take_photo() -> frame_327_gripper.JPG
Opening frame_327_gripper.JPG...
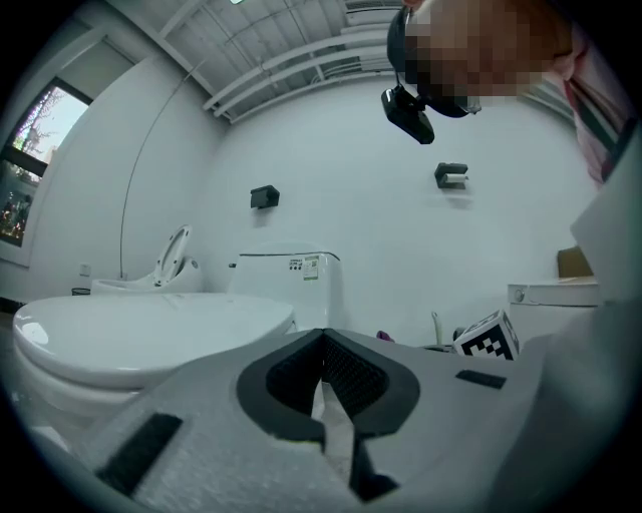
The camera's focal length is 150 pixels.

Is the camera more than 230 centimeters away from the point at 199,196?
no
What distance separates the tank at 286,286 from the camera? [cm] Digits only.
44.7
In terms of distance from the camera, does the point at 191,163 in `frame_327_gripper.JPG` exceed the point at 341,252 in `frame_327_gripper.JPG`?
yes
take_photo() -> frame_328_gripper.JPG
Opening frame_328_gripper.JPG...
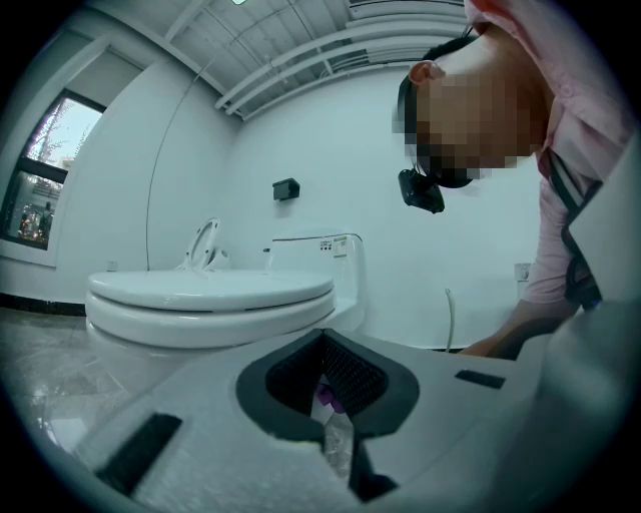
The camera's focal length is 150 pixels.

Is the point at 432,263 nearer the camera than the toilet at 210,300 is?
no
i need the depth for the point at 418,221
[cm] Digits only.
69.6
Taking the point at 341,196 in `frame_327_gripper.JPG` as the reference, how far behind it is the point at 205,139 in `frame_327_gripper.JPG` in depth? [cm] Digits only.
49.9
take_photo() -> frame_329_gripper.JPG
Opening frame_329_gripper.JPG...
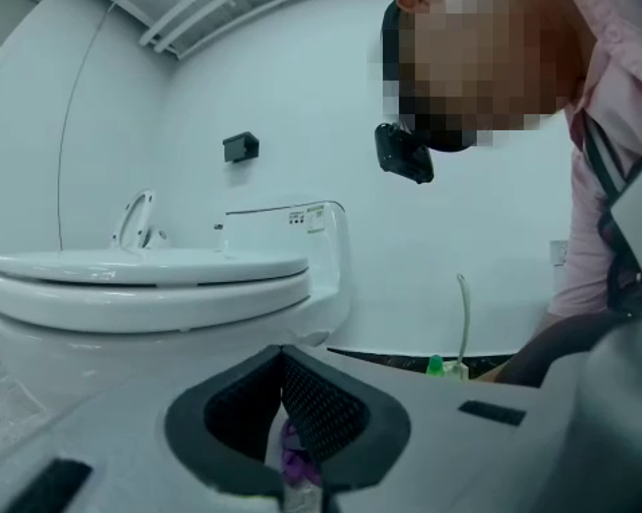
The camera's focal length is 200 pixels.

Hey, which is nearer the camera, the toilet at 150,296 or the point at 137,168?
toilet at 150,296
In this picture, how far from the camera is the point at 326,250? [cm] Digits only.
48.6
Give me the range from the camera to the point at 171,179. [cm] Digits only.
113.5
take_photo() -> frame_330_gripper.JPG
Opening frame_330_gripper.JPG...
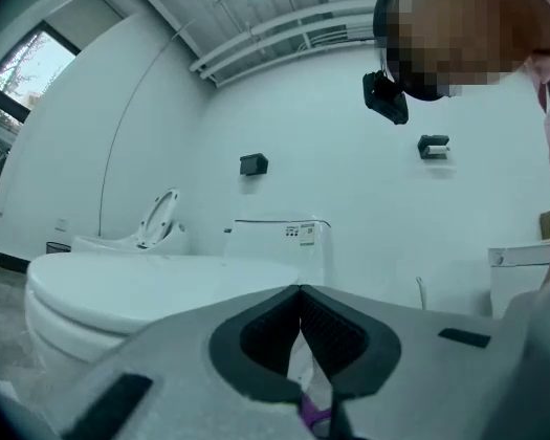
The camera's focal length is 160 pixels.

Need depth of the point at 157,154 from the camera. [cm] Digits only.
134.8
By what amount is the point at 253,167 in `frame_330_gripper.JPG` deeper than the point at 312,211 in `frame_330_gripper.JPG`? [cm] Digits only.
14.7
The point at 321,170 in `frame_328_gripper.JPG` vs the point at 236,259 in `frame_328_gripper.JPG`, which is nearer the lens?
point at 321,170 in `frame_328_gripper.JPG`
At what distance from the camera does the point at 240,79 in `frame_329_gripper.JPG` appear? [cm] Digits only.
101.6
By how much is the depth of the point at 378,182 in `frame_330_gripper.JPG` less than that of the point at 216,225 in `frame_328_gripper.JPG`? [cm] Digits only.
13.9
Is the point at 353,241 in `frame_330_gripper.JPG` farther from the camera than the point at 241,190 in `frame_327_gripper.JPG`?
no
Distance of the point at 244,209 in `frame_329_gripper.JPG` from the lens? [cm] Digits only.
58.8
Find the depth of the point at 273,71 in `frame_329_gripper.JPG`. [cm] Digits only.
95.2
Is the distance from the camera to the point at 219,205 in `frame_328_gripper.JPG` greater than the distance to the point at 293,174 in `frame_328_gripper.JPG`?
yes
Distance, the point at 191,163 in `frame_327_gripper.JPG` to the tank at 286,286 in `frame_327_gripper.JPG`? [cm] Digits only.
189.2
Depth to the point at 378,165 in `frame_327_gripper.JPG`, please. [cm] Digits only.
78.1
